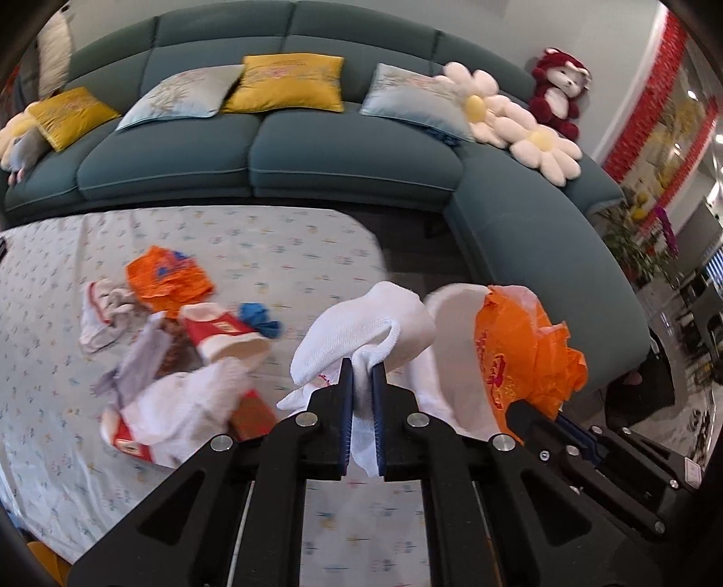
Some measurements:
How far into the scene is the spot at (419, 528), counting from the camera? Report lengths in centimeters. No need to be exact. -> 20
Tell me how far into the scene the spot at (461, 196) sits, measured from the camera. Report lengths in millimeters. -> 840
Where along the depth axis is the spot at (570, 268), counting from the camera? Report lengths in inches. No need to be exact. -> 24
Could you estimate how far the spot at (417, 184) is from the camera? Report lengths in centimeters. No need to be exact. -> 85
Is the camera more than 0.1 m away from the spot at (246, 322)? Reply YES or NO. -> YES
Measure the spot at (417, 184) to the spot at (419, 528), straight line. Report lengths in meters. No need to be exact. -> 0.89
